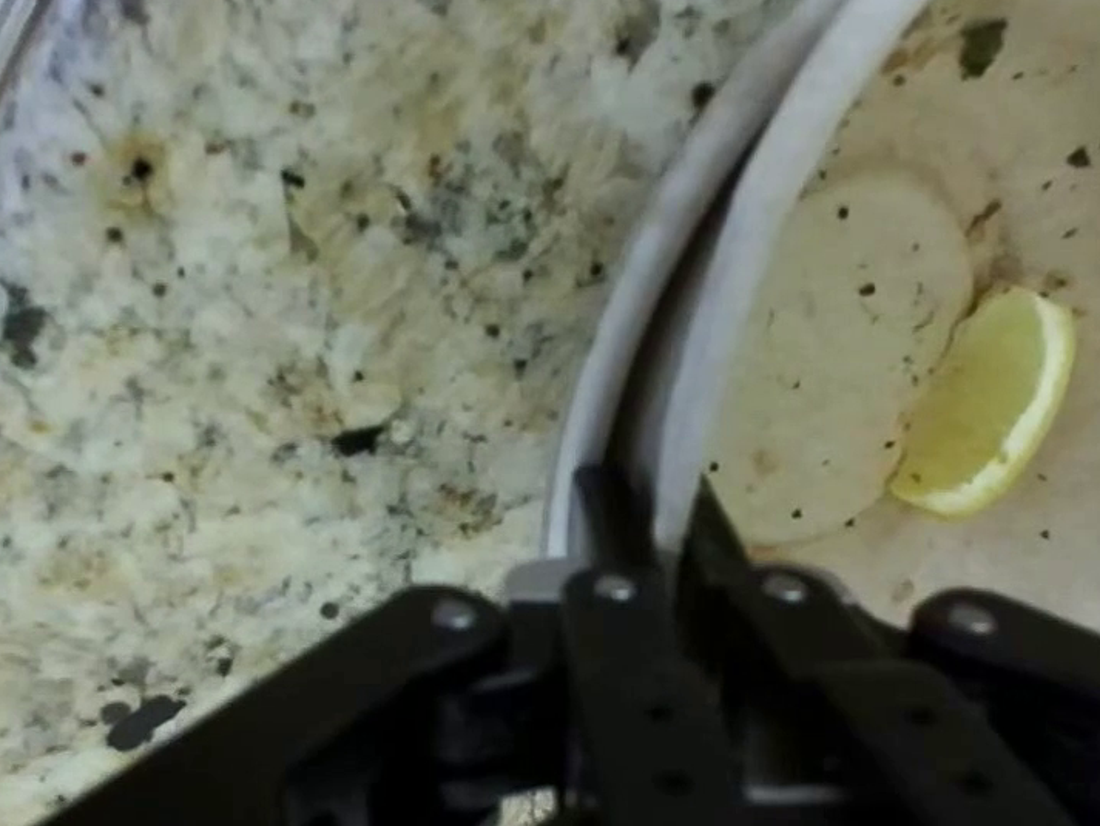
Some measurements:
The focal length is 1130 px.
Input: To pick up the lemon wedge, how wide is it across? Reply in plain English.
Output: Something like 28 mm.
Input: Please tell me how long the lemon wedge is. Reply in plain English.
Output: around 54 mm
